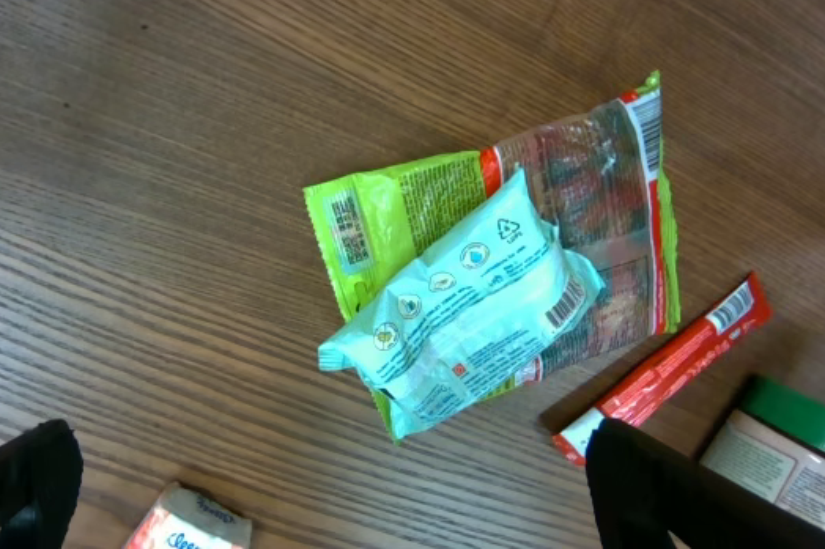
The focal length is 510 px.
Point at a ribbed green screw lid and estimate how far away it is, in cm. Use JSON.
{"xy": [792, 412], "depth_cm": 27.9}
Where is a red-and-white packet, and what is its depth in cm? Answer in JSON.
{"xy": [742, 312], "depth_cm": 29.5}
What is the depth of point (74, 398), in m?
0.247
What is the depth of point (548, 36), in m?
0.240
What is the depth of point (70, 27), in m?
0.204
